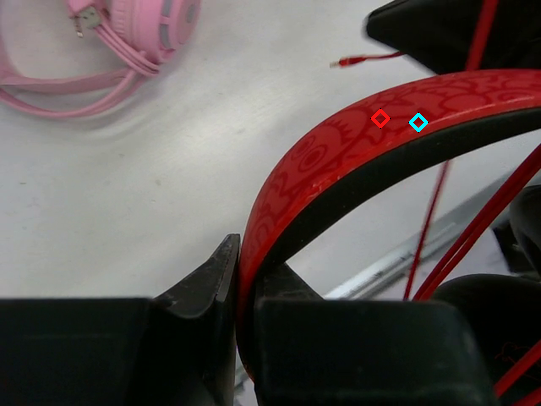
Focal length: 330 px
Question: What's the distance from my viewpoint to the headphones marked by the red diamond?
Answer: I'd estimate 82mm.

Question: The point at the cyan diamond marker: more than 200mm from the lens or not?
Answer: Nope

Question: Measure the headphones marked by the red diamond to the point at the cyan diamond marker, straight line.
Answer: They're about 9mm apart.

